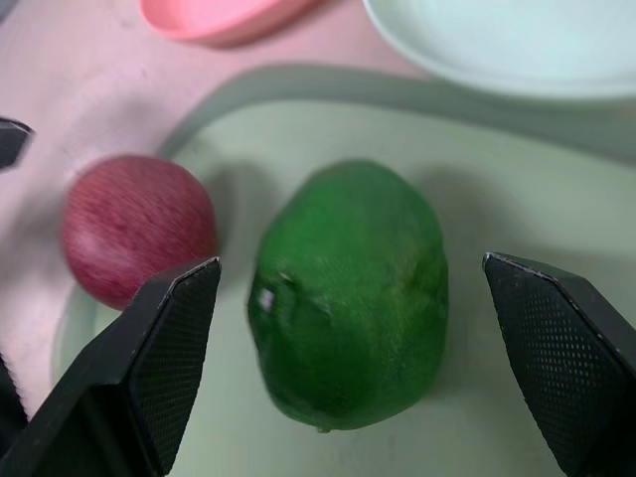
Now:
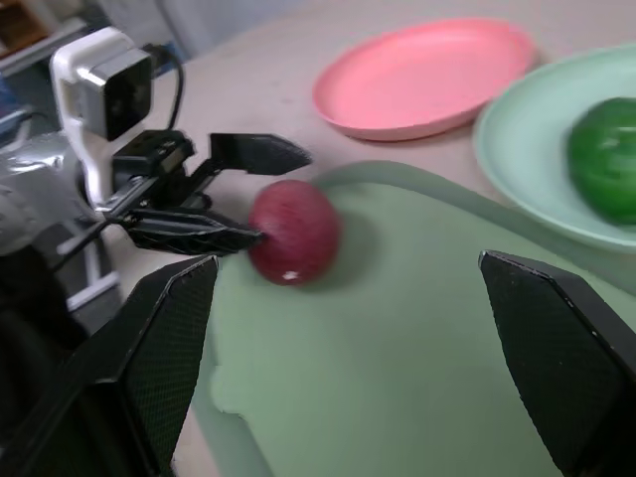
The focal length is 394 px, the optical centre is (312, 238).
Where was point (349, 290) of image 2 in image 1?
hidden
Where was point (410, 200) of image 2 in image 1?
[303, 113]
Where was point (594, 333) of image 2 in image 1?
on the gripper
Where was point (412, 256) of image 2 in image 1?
hidden
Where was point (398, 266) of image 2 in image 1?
hidden
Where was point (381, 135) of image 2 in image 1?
[241, 31]
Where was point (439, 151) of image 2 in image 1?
[323, 26]
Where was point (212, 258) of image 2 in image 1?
on the gripper
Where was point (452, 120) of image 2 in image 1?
out of view
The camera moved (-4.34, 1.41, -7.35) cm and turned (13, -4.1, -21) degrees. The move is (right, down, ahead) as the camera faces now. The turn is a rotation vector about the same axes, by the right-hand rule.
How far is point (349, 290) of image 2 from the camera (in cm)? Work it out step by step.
In image 1: hidden, so can't triangulate
Estimated depth ~ 23.4 cm
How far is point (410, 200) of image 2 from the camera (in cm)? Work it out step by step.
In image 1: (303, 113)
Lens distortion: small
With the camera's turn undone = (303, 113) rotated by (-13, 4.1, 21) degrees = (358, 214)
Parallax in x = 358 - 410 = -52 px
Pixels from centre = 358 - 312 = 46 px
Depth = (focal length * move right - pixels from centre * move ahead) / parallax = (394 * (-4.34) - 46 * (-7.35)) / (-52) = (-1709.96 - (-338.1)) / (-52) = -1371.86 / (-52) = 26.4 cm
